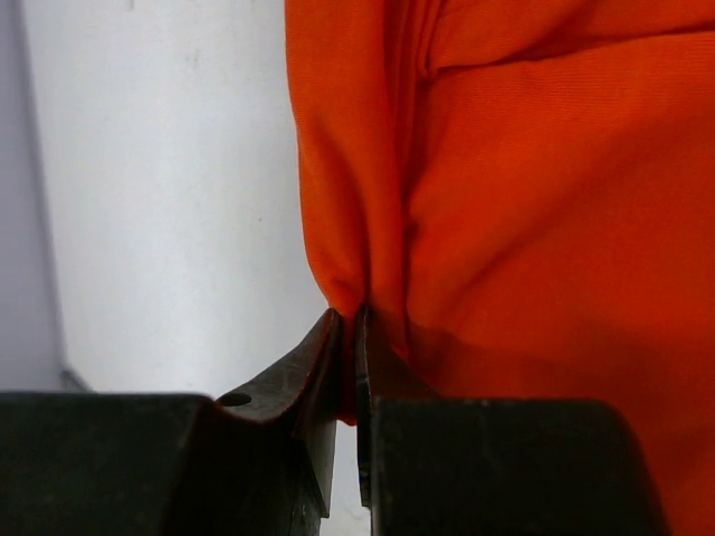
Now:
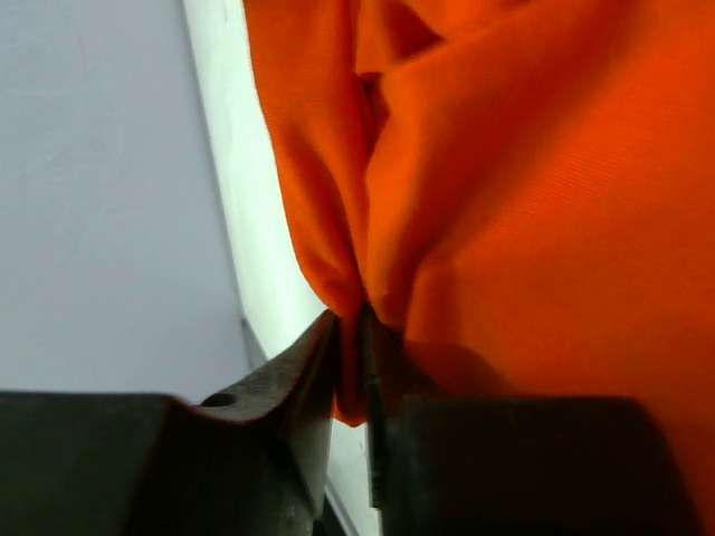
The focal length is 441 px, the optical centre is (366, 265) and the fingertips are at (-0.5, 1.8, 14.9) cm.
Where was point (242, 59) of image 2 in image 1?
[147, 56]
